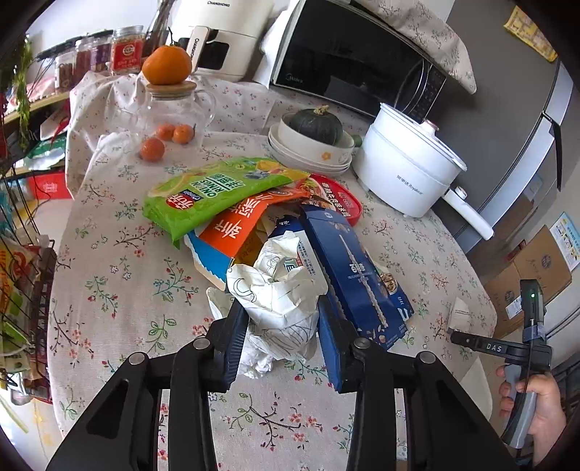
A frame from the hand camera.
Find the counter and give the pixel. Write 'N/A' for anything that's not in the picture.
[120, 275]
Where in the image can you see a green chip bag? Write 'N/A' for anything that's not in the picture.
[214, 196]
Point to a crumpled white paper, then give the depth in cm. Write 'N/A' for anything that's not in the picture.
[279, 301], 10.7cm
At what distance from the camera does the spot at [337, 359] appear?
Close to 6.8cm.
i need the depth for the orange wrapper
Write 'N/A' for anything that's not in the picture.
The depth is 18.3cm.
